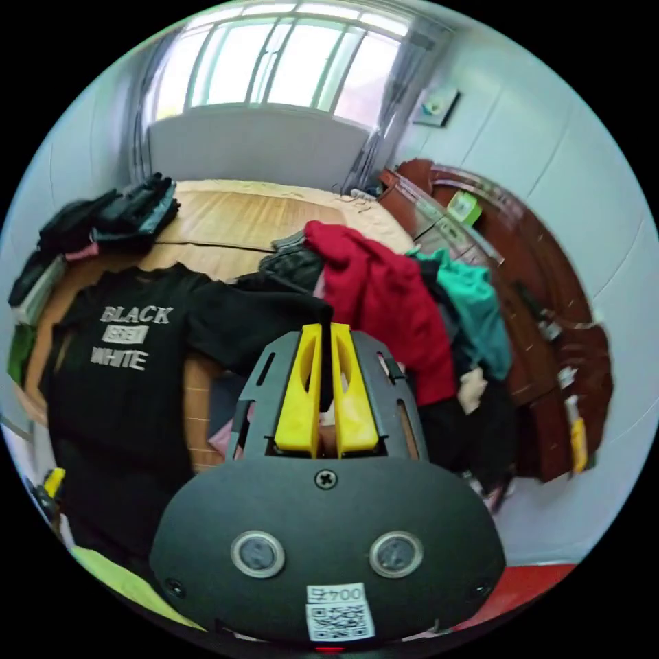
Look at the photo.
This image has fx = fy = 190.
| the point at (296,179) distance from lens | 74 in. |
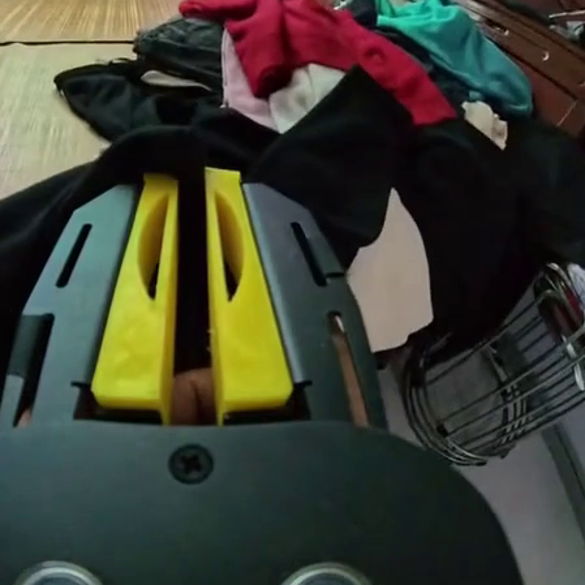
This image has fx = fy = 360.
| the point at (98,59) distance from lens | 30 in. |
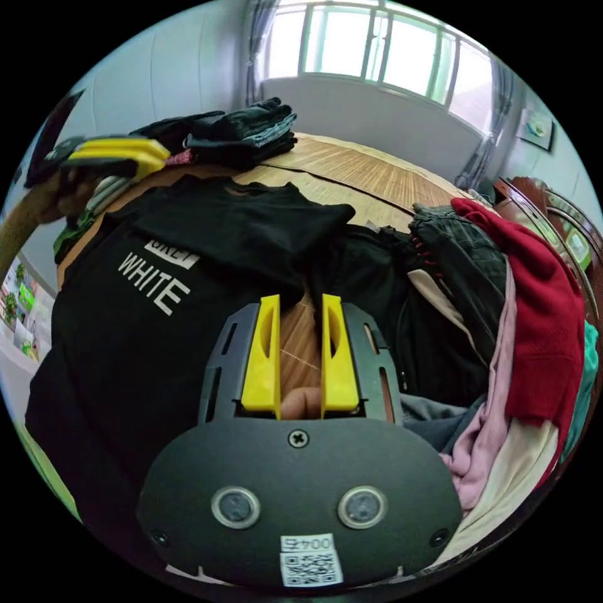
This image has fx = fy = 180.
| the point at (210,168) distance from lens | 23 in. |
